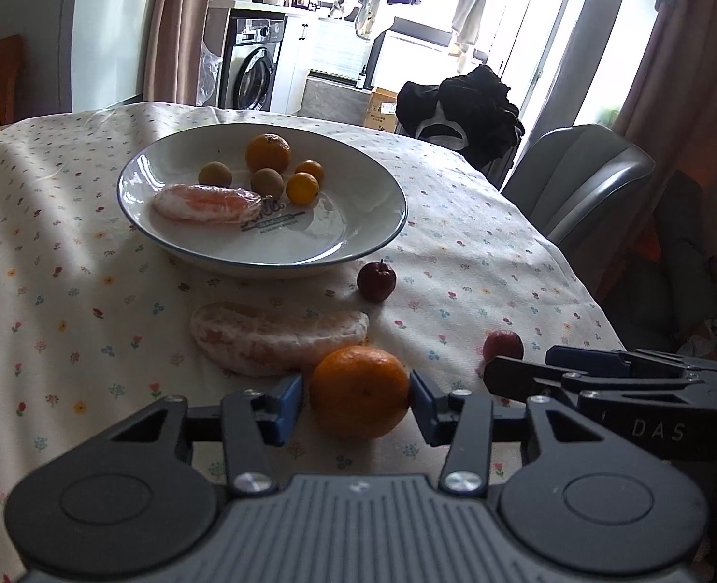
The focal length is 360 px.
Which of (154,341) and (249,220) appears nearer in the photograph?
(154,341)

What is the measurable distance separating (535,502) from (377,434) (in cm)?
9.2

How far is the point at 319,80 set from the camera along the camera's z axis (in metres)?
2.368

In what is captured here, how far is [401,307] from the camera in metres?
0.226

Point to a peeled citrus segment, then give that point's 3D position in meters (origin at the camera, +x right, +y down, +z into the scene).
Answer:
(275, 336), at (-0.037, 0.020, 0.159)

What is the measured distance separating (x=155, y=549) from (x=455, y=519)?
48 millimetres

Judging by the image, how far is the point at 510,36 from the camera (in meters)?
1.637

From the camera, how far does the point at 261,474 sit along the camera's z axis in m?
0.061

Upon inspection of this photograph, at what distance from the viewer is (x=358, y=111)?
2.449 meters

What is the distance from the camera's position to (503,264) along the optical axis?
296mm

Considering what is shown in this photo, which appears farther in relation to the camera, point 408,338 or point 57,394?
point 408,338

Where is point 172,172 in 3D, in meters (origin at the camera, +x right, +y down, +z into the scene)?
(-0.144, -0.092, 0.241)

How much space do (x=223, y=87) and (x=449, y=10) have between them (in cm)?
152.1

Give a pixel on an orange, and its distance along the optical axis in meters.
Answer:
(360,397), 0.130 meters

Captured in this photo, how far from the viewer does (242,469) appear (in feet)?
0.204

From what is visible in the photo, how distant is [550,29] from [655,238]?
3.120ft

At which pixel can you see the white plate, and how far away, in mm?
[392, 230], 221 mm

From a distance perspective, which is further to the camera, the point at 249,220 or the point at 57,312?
the point at 249,220

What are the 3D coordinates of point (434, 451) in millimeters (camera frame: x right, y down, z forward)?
(36, 76, 157)

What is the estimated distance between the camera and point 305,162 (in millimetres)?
283
